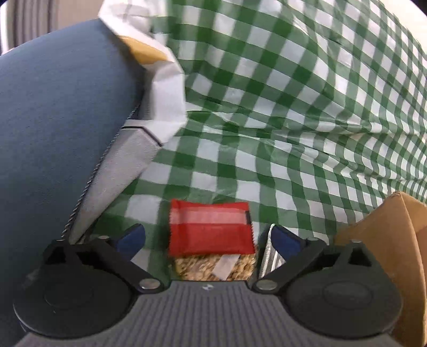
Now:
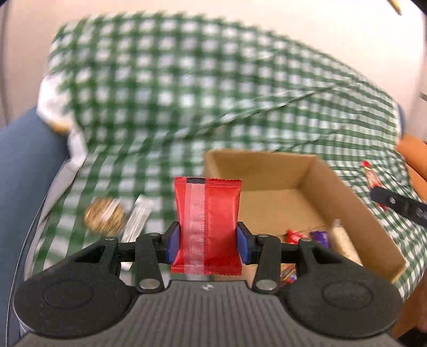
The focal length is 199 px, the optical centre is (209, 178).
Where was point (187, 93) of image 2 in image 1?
[344, 75]
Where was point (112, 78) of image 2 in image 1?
[250, 5]
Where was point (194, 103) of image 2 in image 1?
[346, 92]
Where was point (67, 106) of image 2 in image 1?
[159, 22]
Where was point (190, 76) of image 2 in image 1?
[349, 54]
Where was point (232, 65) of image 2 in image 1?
[390, 65]
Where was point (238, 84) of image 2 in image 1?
[390, 90]
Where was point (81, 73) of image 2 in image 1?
out of view
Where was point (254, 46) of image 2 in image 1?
[409, 53]
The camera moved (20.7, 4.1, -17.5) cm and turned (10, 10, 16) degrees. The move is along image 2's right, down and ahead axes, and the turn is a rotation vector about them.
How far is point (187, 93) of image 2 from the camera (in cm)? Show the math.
Match in image 1: (344, 75)
Lens distortion: too large to triangulate
Depth ≈ 51.9 cm
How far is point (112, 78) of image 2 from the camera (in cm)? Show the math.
Match in image 1: (250, 5)
Lens distortion: too large to triangulate
Depth ≈ 42.9 cm
